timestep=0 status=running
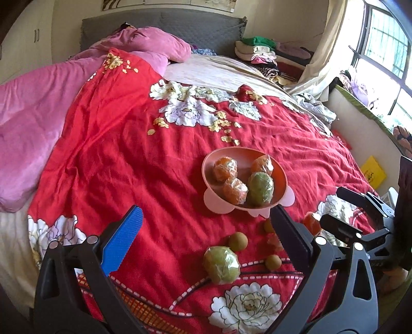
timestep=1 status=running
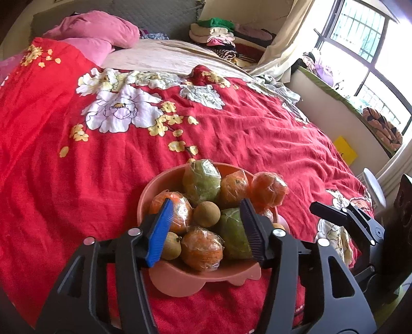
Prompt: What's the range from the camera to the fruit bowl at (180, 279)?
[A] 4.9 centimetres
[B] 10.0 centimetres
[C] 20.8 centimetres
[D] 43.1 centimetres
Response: [B]

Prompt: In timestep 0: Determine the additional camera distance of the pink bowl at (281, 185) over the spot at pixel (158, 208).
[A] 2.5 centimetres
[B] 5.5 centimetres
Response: [B]

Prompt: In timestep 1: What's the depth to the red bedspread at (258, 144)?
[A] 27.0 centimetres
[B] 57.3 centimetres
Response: [A]

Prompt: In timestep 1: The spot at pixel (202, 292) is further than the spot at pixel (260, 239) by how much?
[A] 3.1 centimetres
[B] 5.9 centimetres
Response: [A]

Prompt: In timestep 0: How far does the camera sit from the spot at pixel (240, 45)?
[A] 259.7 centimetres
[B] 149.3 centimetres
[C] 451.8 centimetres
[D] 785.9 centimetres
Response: [B]

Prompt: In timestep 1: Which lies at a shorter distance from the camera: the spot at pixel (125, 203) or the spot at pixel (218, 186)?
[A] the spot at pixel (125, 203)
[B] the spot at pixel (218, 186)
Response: [A]

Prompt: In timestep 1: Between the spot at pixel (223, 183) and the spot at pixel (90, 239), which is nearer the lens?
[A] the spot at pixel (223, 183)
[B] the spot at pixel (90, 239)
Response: [B]

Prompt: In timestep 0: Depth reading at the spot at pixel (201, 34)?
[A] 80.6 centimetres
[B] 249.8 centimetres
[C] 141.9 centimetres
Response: [C]

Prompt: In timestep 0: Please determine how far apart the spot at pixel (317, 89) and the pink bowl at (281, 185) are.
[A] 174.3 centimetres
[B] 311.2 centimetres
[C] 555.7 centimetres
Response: [A]

